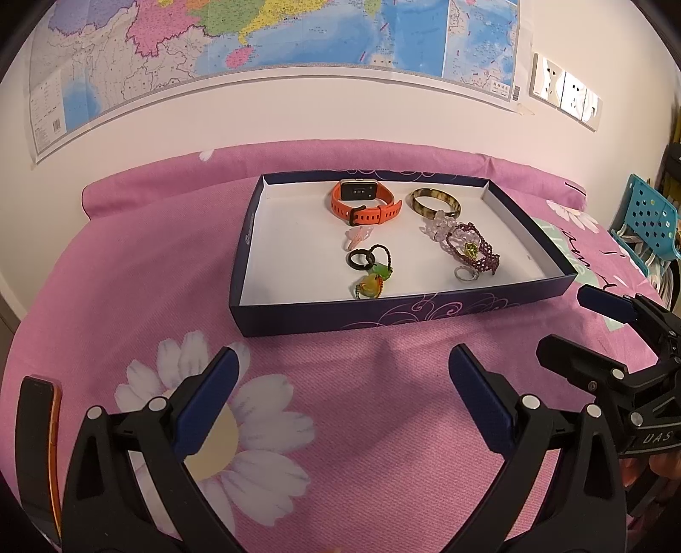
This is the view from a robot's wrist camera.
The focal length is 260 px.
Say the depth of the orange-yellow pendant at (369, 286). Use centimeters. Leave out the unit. 18.3
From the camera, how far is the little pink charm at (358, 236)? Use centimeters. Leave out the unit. 22.9
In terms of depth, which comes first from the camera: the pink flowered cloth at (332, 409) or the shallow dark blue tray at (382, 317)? pink flowered cloth
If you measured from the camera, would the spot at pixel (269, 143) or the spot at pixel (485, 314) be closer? spot at pixel (485, 314)
